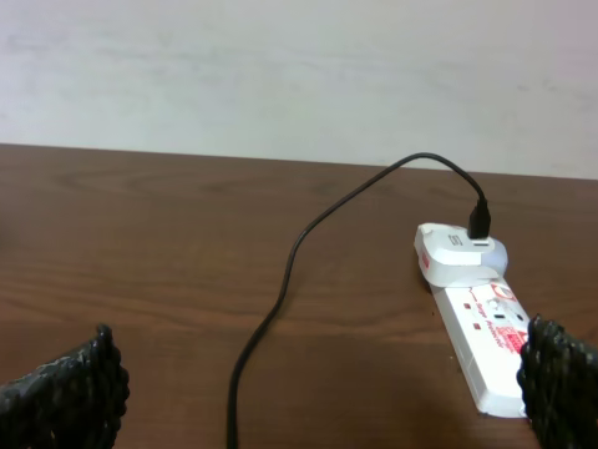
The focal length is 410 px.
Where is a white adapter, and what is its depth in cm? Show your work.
Pixel: (462, 263)
Opposite edges: (452, 226), (515, 417)
Apparent size = √((515 - 452)² + (417 - 226)²) = 201 px
Real size ≈ 15.3 cm
Depth = focal length · real size / apparent size = 410 · 15.3 / 201 = 31.2 cm
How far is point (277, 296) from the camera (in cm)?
35.5
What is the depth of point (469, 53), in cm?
53.9
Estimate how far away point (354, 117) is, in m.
0.586
